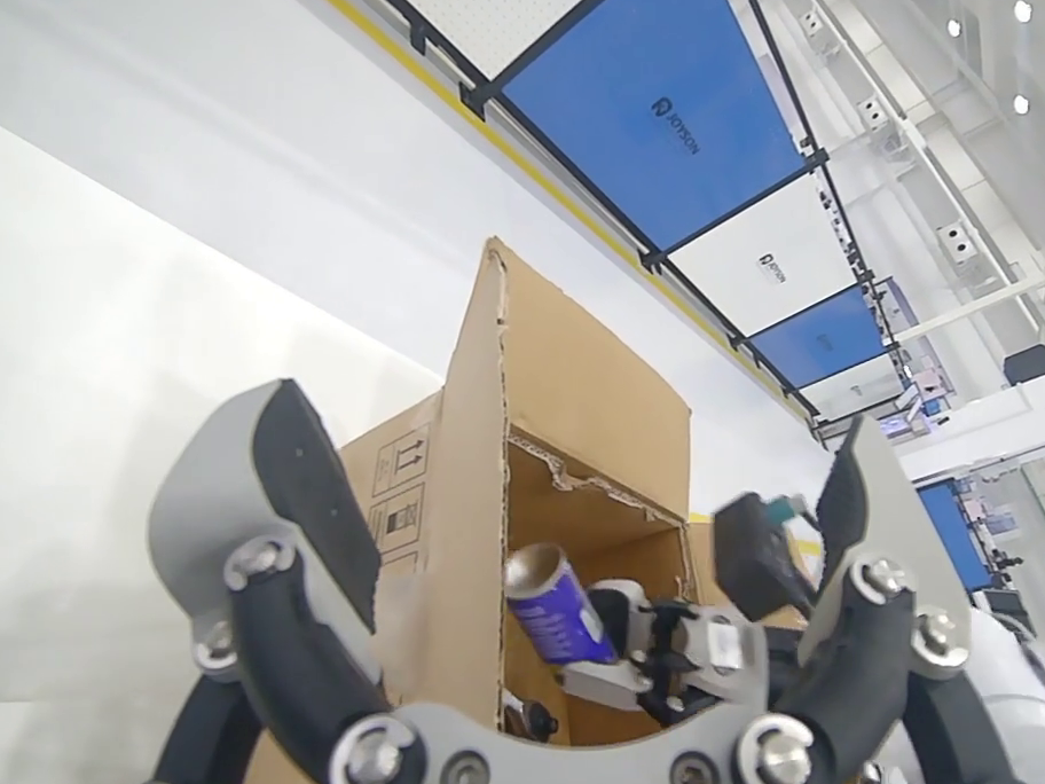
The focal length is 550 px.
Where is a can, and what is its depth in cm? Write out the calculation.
Position in the image: (549, 609)
Edges: (519, 550), (580, 662)
Size in pixels = √((580 − 519)² + (662 − 550)²) = 128 px
True size ≈ 8.0 cm
Distance from the camera = focal length × true size ÷ size in pixels = 550 × 8.0 ÷ 128 = 34.4 cm
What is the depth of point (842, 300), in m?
4.135
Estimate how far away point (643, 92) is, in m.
2.370
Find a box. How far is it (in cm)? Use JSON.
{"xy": [568, 429], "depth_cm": 40.9}
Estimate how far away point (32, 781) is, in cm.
22.9
